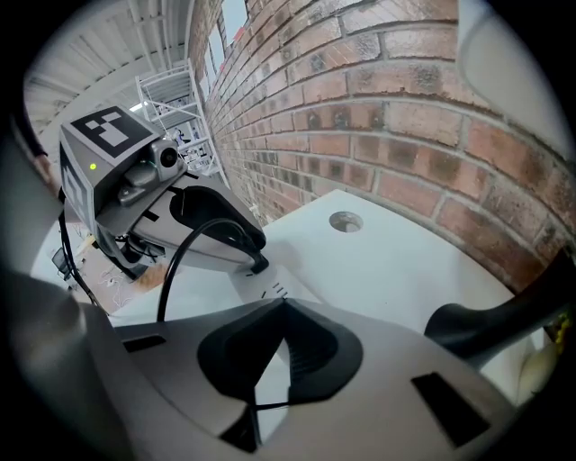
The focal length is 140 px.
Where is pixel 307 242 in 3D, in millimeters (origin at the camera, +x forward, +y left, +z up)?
(201, -30, -20)

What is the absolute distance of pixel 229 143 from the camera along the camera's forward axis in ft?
2.787

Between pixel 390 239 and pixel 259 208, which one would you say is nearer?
pixel 390 239

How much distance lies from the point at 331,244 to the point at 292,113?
0.353 m

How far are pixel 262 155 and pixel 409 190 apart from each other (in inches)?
21.72

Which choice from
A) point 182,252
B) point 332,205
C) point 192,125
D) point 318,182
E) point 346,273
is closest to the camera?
point 182,252

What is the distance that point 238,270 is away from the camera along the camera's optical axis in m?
0.110

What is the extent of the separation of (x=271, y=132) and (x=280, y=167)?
13.1cm

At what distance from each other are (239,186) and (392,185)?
1.208 meters

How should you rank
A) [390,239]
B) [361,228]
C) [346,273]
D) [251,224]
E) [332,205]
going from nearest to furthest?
[251,224], [346,273], [390,239], [361,228], [332,205]

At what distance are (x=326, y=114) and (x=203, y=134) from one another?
1.956 metres

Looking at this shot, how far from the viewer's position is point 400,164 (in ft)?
0.565

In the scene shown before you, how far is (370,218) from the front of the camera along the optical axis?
21.8 centimetres

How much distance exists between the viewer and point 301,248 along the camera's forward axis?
193mm

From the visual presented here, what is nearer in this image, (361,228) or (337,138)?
(361,228)

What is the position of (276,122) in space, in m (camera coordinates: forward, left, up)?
(0.367, 0.033, 0.339)

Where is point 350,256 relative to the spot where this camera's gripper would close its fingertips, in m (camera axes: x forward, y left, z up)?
(0.063, -0.091, 0.017)

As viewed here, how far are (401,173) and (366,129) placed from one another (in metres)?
0.098

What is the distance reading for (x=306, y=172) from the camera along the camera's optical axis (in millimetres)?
382

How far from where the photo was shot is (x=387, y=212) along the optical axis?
8.78 inches

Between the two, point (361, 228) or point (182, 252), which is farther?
point (361, 228)

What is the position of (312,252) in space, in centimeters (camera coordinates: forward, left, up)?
(18.5, -3.5, -3.2)

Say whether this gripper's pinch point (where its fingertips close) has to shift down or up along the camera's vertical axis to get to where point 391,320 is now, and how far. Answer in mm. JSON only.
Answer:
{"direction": "down", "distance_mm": 38}

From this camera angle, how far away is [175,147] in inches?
3.32

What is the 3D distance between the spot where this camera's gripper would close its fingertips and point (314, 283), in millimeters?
60

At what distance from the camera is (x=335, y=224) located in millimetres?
240

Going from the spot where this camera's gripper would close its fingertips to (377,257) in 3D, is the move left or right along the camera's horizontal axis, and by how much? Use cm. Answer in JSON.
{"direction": "right", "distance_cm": 12.6}
